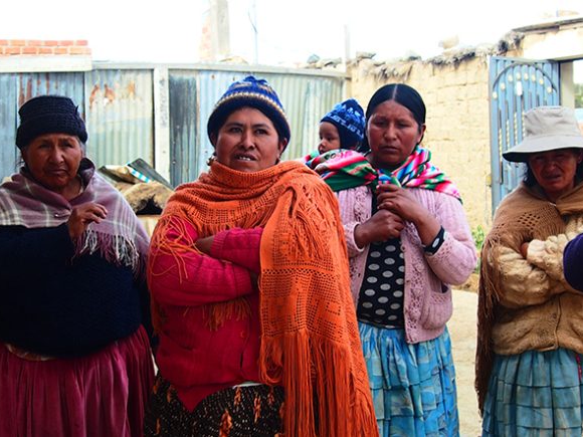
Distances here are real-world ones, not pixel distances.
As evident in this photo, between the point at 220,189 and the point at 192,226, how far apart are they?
17cm

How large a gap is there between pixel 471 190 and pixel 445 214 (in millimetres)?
6655

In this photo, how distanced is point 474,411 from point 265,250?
9.87 feet

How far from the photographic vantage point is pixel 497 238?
123 inches

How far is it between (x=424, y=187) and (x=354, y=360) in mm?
921

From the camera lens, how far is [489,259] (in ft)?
10.2

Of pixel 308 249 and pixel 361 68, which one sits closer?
pixel 308 249

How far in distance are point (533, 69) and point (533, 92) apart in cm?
26

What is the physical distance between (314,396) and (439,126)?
7780mm

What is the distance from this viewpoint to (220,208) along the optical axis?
2.53 metres

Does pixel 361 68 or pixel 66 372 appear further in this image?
pixel 361 68

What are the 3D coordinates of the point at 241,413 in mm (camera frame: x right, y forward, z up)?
(-151, 2327, -594)

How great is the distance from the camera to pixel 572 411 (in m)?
3.00

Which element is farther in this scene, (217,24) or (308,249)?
(217,24)

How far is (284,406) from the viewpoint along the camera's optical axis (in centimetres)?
230

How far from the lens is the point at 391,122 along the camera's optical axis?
2.99 m

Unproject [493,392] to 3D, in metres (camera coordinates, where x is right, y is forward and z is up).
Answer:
(0.86, 3.22, -0.74)

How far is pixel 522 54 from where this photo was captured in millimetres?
8928

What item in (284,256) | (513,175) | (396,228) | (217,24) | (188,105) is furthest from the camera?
(217,24)

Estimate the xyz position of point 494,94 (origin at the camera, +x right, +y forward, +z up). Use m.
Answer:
(2.23, 8.32, 1.36)

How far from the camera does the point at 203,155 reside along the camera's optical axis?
10804 millimetres

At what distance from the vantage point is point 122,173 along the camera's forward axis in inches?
326

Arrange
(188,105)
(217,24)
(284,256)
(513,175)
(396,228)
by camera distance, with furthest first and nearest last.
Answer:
(217,24) → (188,105) → (513,175) → (396,228) → (284,256)
